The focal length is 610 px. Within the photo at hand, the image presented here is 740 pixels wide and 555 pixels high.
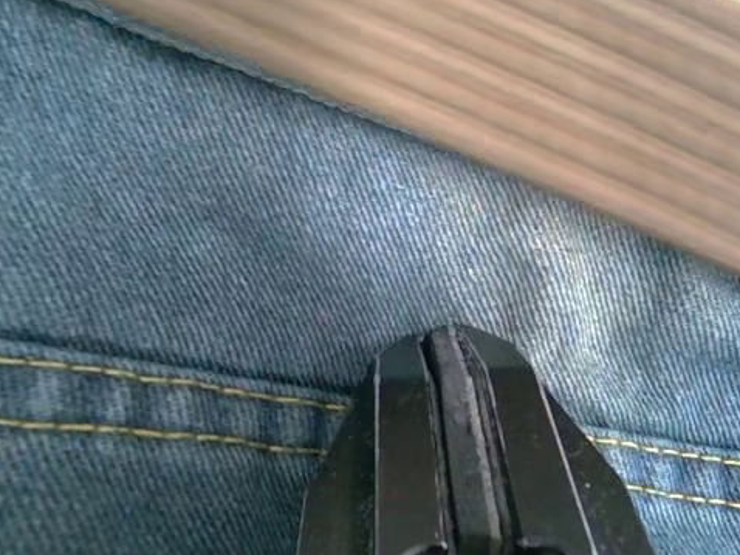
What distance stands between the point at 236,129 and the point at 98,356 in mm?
37

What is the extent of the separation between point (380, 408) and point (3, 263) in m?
0.054

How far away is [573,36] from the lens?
8.3 centimetres

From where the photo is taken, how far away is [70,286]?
8.4cm

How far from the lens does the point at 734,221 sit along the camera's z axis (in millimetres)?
87

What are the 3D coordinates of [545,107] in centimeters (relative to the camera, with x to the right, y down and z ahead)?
(2.5, -2.4, 8.5)

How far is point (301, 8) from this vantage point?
76 millimetres

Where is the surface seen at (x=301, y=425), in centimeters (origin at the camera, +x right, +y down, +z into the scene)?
(-1.0, 2.1, 8.7)

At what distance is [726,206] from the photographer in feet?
0.286

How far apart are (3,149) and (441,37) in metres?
0.060

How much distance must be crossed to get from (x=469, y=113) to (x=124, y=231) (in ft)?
0.167

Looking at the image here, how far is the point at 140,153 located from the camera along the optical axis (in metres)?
0.087

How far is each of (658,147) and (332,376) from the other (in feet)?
0.193

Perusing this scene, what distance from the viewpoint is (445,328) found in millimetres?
88

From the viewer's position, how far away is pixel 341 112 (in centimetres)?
9.0

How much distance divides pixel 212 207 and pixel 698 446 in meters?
0.087

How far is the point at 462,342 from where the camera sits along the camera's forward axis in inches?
3.29

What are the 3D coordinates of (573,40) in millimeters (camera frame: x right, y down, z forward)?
(29, -33, 83)
